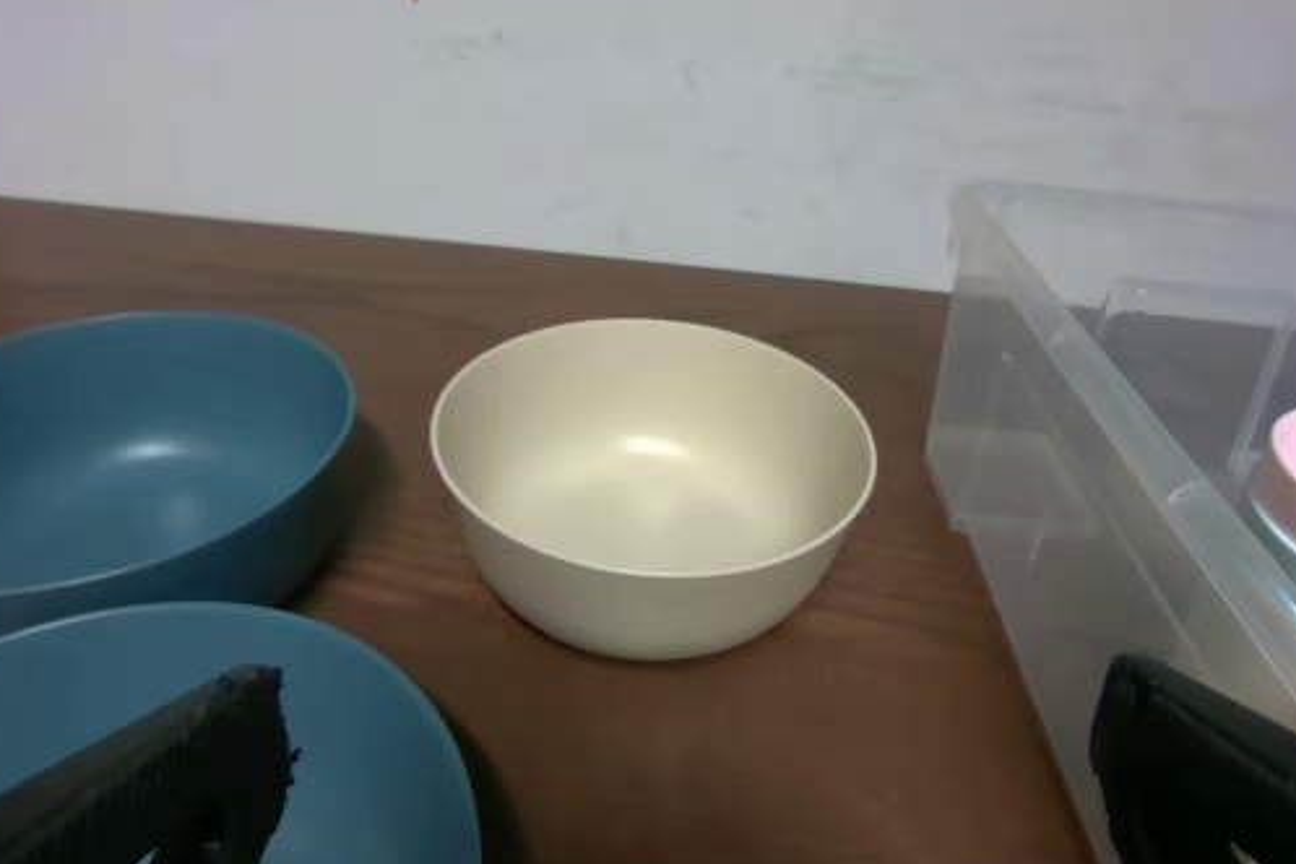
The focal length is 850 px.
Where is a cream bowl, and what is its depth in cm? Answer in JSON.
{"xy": [654, 454], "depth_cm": 40.0}
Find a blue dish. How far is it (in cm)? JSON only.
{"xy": [87, 467], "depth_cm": 35.8}
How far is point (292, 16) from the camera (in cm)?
55.1
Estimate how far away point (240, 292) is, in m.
0.53
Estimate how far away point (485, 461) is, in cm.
34.7
